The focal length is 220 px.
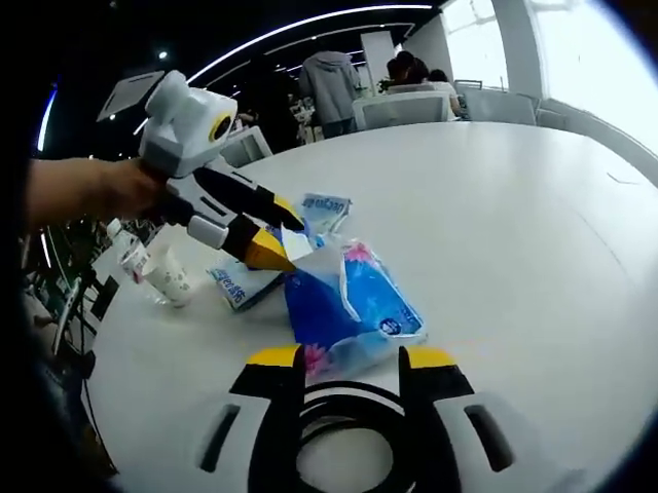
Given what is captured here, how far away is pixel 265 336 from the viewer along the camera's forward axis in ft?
0.69

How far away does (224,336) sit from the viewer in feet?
0.72

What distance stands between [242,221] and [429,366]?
0.519ft

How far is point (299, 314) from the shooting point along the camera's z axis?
0.20m

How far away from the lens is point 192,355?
203mm

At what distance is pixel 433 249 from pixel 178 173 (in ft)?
0.87

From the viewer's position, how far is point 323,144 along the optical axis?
31.36 inches

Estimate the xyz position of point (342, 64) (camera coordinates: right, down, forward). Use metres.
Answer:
(-0.030, -1.516, 1.284)

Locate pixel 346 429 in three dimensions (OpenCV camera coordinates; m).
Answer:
(0.000, 0.138, 0.127)

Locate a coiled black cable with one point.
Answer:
(344, 411)

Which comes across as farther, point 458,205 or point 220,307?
point 458,205

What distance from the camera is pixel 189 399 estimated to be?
0.16m

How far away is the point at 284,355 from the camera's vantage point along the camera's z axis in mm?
90

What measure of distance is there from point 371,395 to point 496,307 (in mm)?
140

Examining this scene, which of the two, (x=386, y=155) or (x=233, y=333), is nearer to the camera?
(x=233, y=333)

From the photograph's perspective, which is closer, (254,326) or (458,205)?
(254,326)

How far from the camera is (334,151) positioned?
2.160 ft

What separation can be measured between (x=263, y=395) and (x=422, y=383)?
0.06m
